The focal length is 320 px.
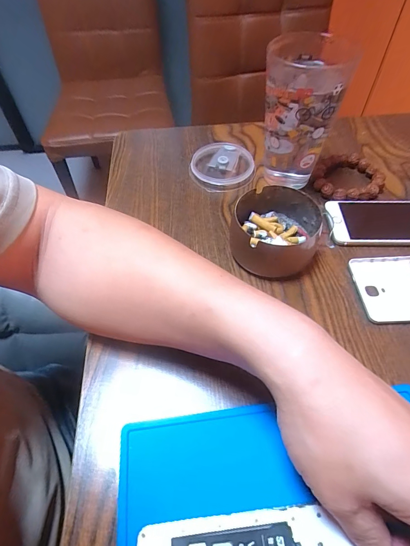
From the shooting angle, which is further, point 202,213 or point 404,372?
point 202,213

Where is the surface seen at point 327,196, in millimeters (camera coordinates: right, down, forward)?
(146, -92, 386)

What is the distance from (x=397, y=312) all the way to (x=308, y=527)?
191 millimetres

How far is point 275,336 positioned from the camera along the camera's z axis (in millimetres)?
182

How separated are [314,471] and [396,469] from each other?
0.125 feet

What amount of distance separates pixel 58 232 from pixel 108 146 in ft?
3.211

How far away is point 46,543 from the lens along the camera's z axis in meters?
0.313

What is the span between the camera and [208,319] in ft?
0.662

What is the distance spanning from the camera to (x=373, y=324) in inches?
11.45

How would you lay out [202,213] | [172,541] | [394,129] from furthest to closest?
1. [394,129]
2. [202,213]
3. [172,541]

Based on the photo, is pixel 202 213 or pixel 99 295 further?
pixel 202 213

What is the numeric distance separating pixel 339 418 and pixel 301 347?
3.8 cm

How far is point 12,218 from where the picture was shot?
232mm

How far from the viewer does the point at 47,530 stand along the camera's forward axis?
1.035 ft

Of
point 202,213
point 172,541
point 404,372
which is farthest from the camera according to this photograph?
point 202,213

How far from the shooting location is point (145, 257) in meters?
0.230

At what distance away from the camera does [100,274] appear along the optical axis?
23.2 centimetres

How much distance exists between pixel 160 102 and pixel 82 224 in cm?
112.5

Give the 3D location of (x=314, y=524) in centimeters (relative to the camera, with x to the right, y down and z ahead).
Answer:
(6.8, 15.6, 20.0)

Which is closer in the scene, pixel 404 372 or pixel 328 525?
pixel 328 525

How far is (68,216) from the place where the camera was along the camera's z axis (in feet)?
0.832

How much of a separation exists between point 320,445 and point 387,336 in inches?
6.43

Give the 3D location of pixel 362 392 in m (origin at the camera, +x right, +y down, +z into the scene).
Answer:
(0.081, 0.062, 0.167)
